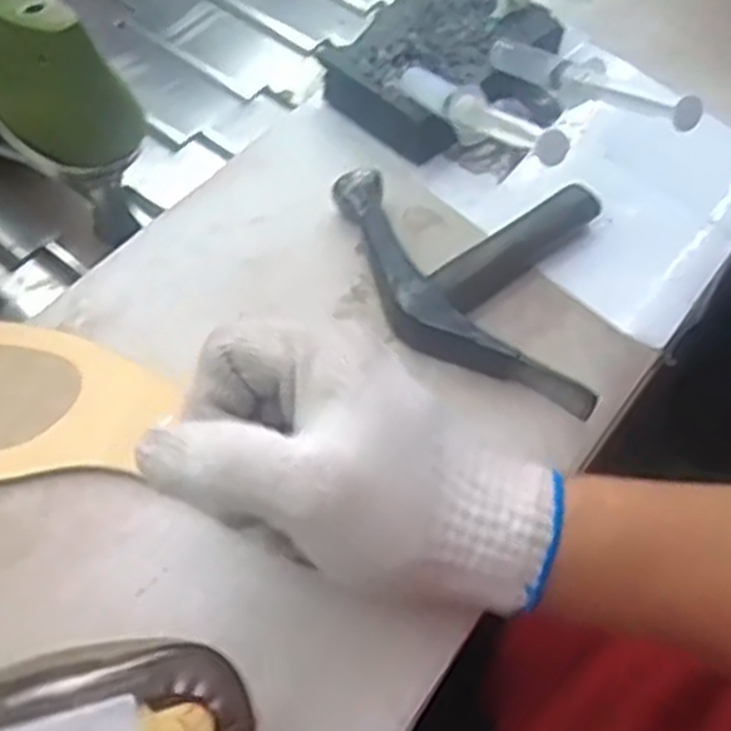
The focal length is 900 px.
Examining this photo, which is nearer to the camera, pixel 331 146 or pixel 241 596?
pixel 241 596

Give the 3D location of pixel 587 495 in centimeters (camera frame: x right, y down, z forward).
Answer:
(8.0, 4.7, 32.3)

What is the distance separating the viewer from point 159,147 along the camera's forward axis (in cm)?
57.8

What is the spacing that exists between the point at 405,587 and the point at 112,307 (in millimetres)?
211

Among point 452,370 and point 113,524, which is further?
point 452,370

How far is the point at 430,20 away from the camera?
1.717 feet

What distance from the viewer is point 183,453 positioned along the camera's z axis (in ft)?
0.97

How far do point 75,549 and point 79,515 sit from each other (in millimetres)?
15

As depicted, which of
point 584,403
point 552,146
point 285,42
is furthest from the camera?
point 285,42

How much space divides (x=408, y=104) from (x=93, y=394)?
0.22 meters

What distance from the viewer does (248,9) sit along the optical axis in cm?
66.2

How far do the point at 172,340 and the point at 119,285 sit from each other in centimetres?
4.2

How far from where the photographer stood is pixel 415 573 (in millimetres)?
316

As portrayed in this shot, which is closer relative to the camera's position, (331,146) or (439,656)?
(439,656)

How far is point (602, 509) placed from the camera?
319 mm

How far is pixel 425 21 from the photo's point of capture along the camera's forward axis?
1.714 feet

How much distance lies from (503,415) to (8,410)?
8.79 inches

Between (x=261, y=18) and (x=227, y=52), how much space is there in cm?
4.4

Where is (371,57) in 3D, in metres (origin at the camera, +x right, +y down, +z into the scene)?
(0.004, -0.173, 0.497)

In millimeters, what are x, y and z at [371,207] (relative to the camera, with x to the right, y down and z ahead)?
(3, -81, 457)

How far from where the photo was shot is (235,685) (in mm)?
293

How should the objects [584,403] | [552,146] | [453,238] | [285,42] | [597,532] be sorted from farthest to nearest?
[285,42]
[453,238]
[584,403]
[552,146]
[597,532]

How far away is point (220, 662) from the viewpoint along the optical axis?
0.964ft
